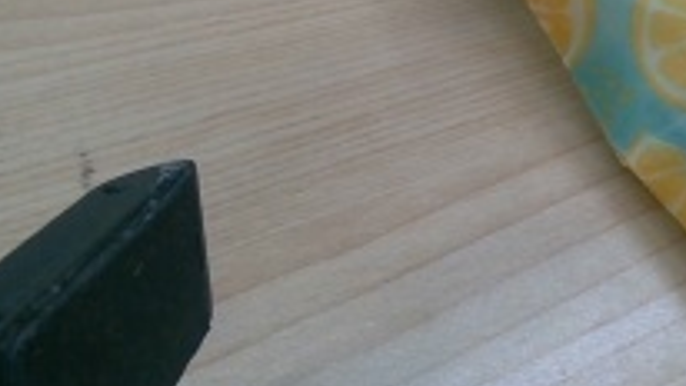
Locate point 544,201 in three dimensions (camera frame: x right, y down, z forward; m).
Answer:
(0.045, 0.002, 0.157)

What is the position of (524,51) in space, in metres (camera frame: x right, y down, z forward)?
(0.046, -0.036, 0.179)

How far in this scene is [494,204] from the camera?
15.7cm

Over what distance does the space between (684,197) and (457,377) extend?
0.199 feet

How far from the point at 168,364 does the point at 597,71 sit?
10.9 centimetres

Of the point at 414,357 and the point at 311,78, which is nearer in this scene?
the point at 414,357

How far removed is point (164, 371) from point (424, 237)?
0.077m

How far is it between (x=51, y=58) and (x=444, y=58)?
3.80 inches

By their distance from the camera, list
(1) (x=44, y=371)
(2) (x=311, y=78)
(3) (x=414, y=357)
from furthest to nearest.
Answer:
(2) (x=311, y=78) > (3) (x=414, y=357) > (1) (x=44, y=371)

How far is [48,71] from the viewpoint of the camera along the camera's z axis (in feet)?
0.611

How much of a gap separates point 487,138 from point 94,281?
111 mm

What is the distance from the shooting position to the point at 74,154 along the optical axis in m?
0.173

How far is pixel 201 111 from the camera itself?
17.7cm

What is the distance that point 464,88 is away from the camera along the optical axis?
0.174 metres

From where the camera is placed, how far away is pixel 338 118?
173 millimetres

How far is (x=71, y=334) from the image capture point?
70 mm

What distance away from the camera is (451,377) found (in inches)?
5.49

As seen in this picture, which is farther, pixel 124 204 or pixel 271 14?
pixel 271 14

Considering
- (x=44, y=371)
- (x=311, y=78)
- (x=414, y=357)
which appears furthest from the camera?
(x=311, y=78)

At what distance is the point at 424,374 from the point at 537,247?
0.036 m

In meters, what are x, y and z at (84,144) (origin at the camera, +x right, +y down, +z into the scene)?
(-0.057, -0.011, 0.174)

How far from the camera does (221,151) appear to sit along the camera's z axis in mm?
170

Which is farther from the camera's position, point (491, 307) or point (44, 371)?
point (491, 307)
